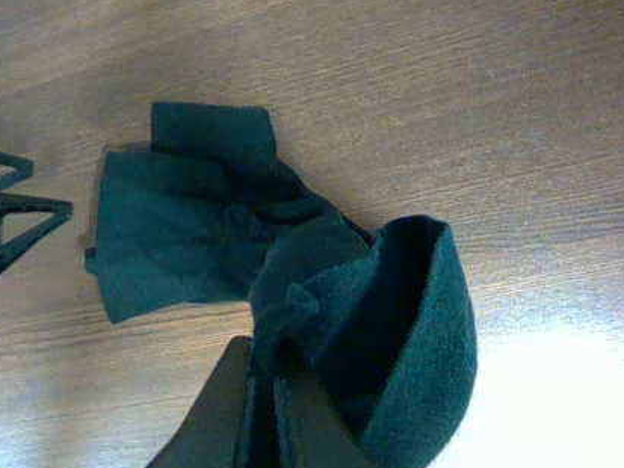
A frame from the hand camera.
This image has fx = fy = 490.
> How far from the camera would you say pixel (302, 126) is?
Roughly 45.7 cm from the viewpoint.
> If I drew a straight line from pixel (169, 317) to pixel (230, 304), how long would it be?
Around 6.2 cm.
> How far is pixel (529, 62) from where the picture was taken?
Close to 44.0 cm.
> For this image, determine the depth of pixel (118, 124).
Somewhere near 47.4 cm.
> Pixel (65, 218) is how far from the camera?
It's about 37.6 cm away.
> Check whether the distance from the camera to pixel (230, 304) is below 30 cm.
Nope.
